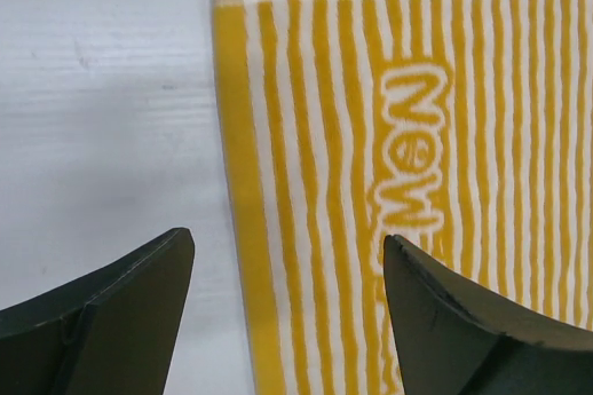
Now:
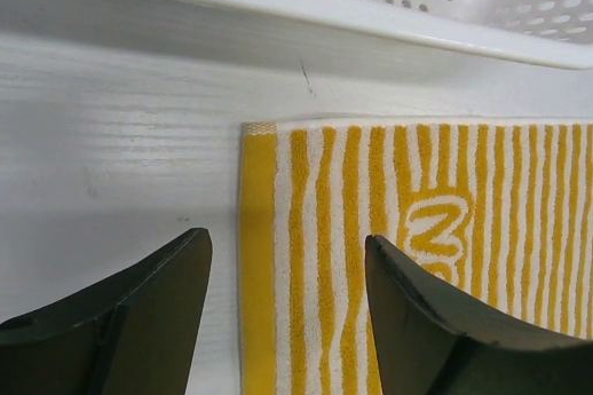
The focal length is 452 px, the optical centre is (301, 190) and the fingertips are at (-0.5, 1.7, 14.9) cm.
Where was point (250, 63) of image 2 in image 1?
out of view
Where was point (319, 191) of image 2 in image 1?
[291, 59]
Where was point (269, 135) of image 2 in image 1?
[236, 7]
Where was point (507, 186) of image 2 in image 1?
[489, 56]
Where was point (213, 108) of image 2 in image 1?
out of view
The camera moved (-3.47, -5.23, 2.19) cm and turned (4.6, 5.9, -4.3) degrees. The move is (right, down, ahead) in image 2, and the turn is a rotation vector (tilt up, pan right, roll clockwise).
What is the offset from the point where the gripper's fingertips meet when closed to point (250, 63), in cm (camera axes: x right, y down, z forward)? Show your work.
Match in image 1: out of view, so can't triangulate
Depth ≈ 20.1 cm
Right of the camera = (x - centre x) · depth / focal length = (250 - 301) · 20.1 / 452 = -2.3 cm
Down from the camera = (y - centre y) · depth / focal length = (63 - 190) · 20.1 / 452 = -5.6 cm
From the fingertips = (right, down, depth) - fingertips = (-2.3, -5.6, 20.1) - (-0.5, 1.7, 14.9) = (-1.8, -7.3, 5.2) cm
Between the fingers? no
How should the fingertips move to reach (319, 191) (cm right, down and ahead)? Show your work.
Match in image 1: (291, 59)
Lens distortion: small
Corrected for the turn = (291, 59) rotated by (-4.6, -5.9, 4.3) degrees = (253, 95)
Disparity in y = 95 - 191 = -96 px
Pixels from centre = 95 - 190 = -95 px
Depth = (focal length · move down - pixels from centre · move ahead) / disparity = (452 · (-5.23) - (-95) · 2.19) / (-96) = (-2363.96 - (-208.05)) / (-96) = -2155.91 / (-96) = 22.5 cm
Right of the camera = (x - centre x) · depth / focal length = (319 - 301) · 22.5 / 452 = 0.9 cm
Down from the camera = (y - centre y) · depth / focal length = (191 - 190) · 22.5 / 452 = 0.0 cm
From the fingertips = (right, down, depth) - fingertips = (0.9, 0.0, 22.5) - (-0.5, 1.7, 14.9) = (1.4, -1.7, 7.6) cm
Between the fingers? no
